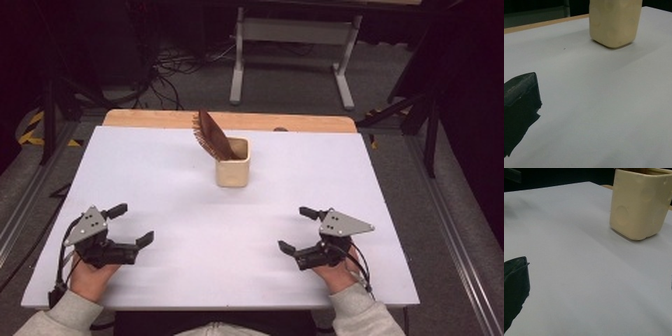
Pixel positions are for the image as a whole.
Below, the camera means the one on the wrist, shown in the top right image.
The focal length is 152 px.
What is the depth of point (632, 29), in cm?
30.1
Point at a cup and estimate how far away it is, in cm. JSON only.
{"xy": [614, 21], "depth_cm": 26.5}
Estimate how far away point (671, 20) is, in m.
0.503
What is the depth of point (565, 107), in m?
0.175
